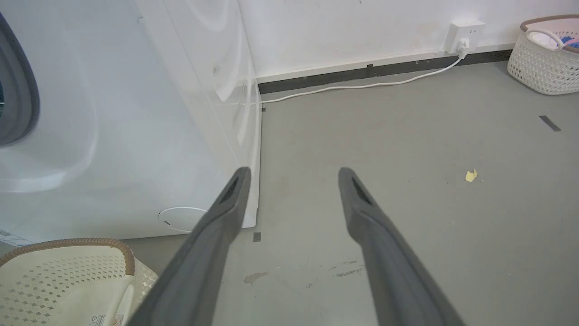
Relative to the surface at (70, 11), the surface at (527, 156) is further back by 35.6 cm.
The depth at the surface at (248, 144) is 49.0 cm.
Of the surface at (165, 120) and the surface at (67, 300), the more distant from the viewpoint is the surface at (67, 300).
In this image, the depth of the surface at (83, 187) is roughly 32.4 cm.
The surface at (367, 64) is at a depth of 74.5 cm.
The surface at (67, 300) lies at a distance from the surface at (83, 187) of about 31.2 cm.
distance from the surface at (165, 120) to the surface at (248, 144) is roughly 25.4 cm
